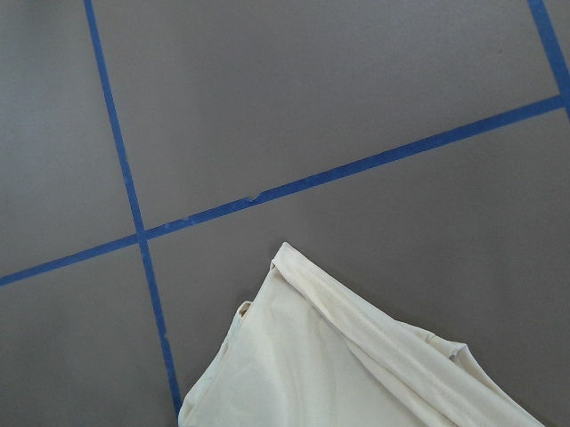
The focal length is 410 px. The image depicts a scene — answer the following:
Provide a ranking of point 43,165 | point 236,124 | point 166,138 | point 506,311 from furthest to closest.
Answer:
point 43,165
point 166,138
point 236,124
point 506,311

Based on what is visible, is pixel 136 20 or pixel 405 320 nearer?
pixel 405 320

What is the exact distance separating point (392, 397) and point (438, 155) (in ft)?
0.659

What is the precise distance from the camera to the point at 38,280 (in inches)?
18.29

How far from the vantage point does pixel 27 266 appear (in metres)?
0.471

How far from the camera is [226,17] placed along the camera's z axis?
0.398m

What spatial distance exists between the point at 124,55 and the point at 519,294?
17.16 inches

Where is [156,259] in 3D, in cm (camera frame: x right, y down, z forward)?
(-13.0, 4.7, 41.3)

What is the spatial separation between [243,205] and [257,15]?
0.586 feet

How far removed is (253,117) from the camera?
0.383 meters

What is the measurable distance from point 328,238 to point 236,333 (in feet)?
0.390

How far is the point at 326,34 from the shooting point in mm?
363

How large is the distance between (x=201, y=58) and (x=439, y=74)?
0.223 meters

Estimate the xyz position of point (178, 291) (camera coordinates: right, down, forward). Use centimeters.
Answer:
(-10.5, 7.8, 40.4)

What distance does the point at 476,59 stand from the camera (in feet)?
1.067

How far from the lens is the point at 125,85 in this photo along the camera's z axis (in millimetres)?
435

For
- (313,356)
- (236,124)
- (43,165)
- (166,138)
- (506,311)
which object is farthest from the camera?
(43,165)

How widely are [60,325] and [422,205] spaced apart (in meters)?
0.400

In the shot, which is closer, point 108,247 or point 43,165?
point 108,247

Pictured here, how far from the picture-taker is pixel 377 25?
1.146 feet

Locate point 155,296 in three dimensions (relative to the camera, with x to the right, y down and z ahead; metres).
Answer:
(-0.131, 0.085, 0.413)

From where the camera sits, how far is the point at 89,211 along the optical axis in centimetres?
44.3
